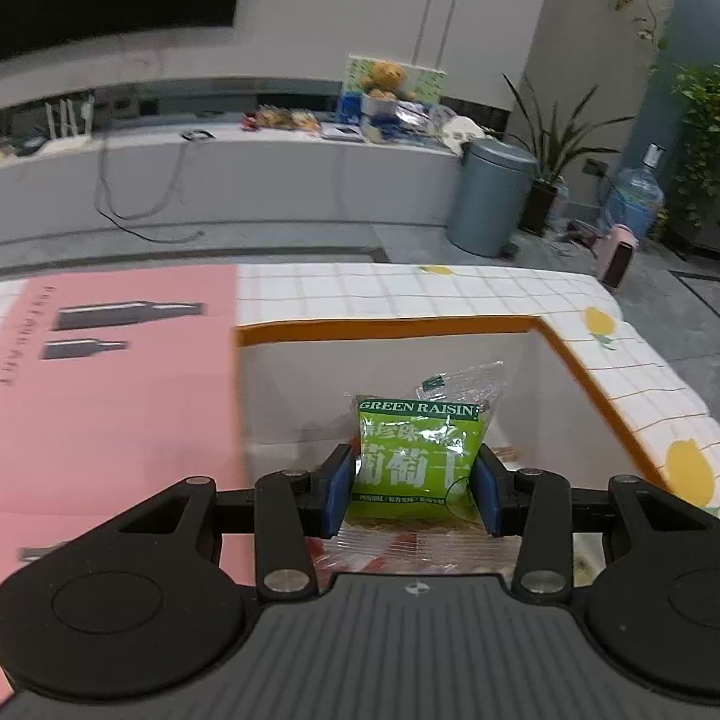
Question: If the gripper is at the image centre, which way, left or right, must it move in the image to get away from the grey bin at x=497, y=174?
Answer: left

Question: In normalised coordinates running from -1 at the left edge to +1 at the right edge, is the grey bin at x=497, y=174's horizontal coordinate positive or negative?
Answer: positive

